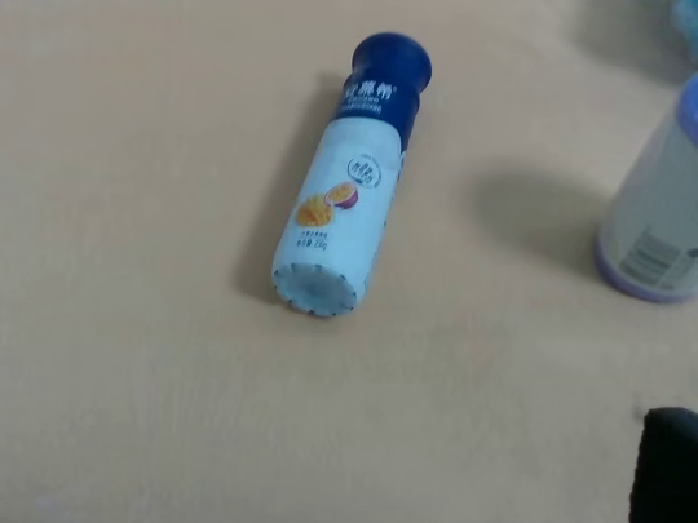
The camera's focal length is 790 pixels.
Measured only along the gripper's pointing direction, how far away from the fingertips is the bottle at <328, 247>? Reply in plain English.
Approximately 262 millimeters.
How far does the bottle at <328, 247> sit to either side of the jaws? Reply in plain English.
Just about 20 millimeters to the right.
